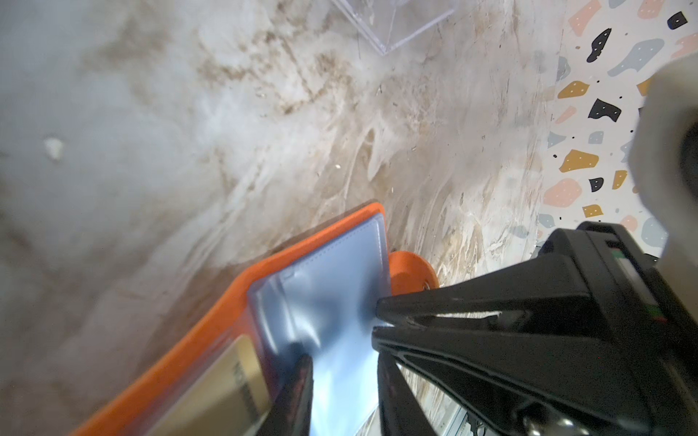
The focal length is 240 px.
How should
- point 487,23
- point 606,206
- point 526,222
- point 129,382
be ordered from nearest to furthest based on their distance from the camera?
point 129,382
point 487,23
point 526,222
point 606,206

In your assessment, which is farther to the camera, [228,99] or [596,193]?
[596,193]

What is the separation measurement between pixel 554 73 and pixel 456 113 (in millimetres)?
379

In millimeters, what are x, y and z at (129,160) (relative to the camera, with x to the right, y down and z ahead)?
(-50, -15, 57)

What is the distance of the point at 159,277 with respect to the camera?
0.064m

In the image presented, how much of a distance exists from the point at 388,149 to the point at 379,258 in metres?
0.051

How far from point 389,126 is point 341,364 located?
0.108 metres

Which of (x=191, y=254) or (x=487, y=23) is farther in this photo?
(x=487, y=23)

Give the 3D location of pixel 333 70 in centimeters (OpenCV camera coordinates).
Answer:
(-0.4, -5.6, 9.3)

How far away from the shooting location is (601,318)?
0.266 ft

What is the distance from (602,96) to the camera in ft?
1.426

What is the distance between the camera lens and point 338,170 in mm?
102

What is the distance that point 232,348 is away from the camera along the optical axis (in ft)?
0.232

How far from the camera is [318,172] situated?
0.310ft

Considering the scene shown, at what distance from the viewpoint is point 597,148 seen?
1.502ft

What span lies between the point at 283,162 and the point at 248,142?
1.3 cm

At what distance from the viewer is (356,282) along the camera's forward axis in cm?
11.2

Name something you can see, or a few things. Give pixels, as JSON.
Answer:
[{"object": "clear rack", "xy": [396, 23]}]
